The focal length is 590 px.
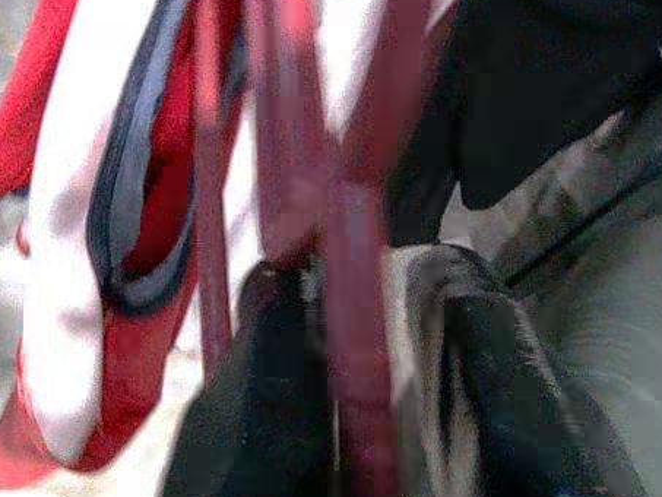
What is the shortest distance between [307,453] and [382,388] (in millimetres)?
12

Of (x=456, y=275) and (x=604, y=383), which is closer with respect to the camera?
(x=456, y=275)

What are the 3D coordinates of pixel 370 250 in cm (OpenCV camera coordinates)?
(0.5, 0.0, 7.0)

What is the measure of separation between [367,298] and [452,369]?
0.040ft

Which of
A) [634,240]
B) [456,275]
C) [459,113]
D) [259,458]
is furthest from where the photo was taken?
[634,240]

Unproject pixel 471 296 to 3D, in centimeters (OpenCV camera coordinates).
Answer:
(1.8, 0.6, 7.5)

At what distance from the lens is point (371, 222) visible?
0.231 ft

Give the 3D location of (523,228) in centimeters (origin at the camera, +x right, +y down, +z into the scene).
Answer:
(37.7, -4.0, 115.5)

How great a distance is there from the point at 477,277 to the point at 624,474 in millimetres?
31

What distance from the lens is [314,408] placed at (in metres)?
0.064

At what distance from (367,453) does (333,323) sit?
0.015 metres

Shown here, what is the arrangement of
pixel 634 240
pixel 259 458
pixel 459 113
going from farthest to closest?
pixel 634 240 → pixel 459 113 → pixel 259 458

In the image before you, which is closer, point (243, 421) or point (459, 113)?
point (243, 421)

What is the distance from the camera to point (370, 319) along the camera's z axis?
68 mm

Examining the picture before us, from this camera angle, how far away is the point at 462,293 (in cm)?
7.6

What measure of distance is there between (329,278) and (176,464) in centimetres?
2.5

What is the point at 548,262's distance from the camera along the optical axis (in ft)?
3.120

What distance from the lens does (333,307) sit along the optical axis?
0.067 m

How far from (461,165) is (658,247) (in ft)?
1.300

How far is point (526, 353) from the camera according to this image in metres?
0.067

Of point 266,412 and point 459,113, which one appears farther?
point 459,113

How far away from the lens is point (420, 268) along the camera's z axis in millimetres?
89

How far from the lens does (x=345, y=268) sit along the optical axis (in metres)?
0.068
